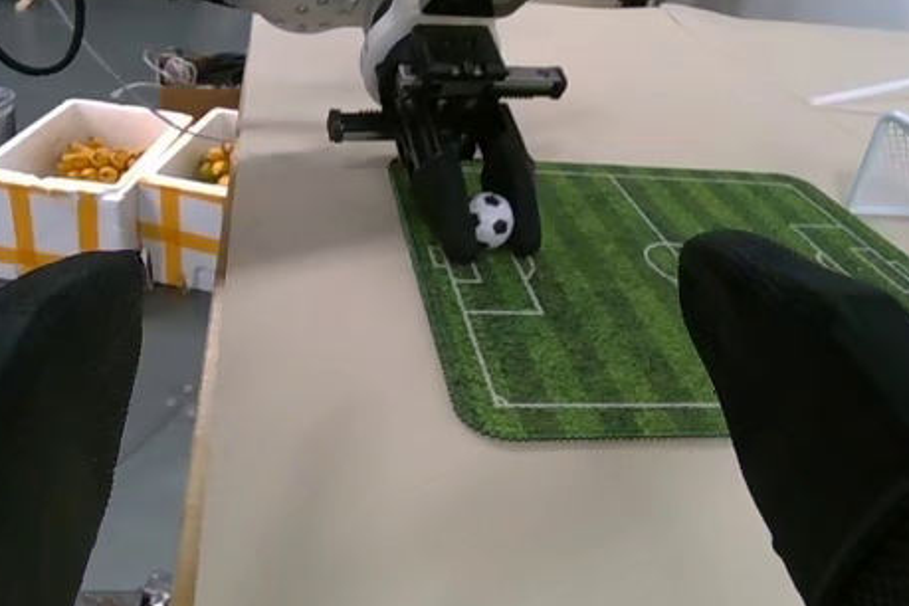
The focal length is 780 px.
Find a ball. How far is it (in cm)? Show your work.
Pixel: (488, 206)
Opposite edges: (487, 193), (498, 244)
Span in the image = sqrt((498 - 487)**2 + (244 - 193)**2) = 52 px
Actual span ~ 2.2 cm
Depth = focal length * actual span / span in the image = 780 * 2.2 / 52 = 33.0 cm
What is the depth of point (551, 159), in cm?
41.6
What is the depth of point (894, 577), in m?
0.062
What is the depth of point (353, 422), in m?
0.234
